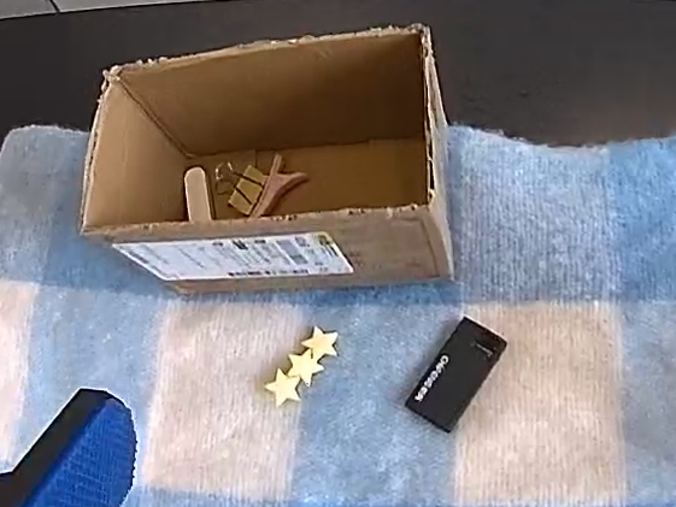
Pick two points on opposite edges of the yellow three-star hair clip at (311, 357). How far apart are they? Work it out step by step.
True size ~ 5.9 cm
Endpoints: (272, 401), (334, 332)
Size in the image = sqrt((334 - 272)**2 + (401 - 332)**2) = 93 px
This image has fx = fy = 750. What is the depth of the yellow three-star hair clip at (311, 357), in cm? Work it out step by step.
Distance from the camera = focal length * true size / size in the image = 750 * 5.9 / 93 = 47.6 cm
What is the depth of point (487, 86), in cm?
57.5
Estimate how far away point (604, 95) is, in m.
0.565
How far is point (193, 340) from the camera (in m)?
0.465
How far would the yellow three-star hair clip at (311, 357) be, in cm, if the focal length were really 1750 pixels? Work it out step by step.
Distance from the camera = focal length * true size / size in the image = 1750 * 5.9 / 93 = 111.0 cm
